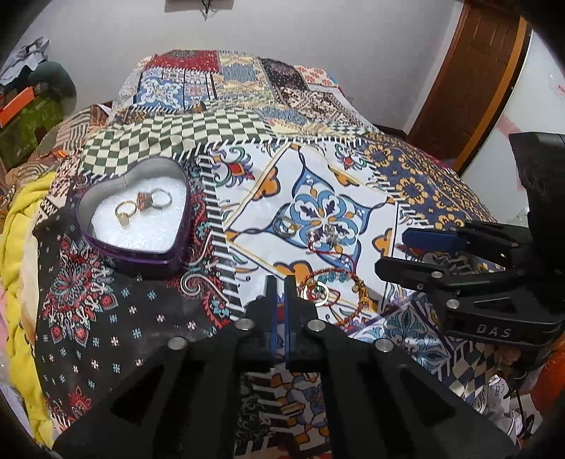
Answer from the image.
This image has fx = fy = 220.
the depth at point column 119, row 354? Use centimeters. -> 9.0
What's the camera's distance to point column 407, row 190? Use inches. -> 9.0
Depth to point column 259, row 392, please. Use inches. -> 4.0
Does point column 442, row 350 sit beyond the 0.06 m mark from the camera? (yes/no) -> yes
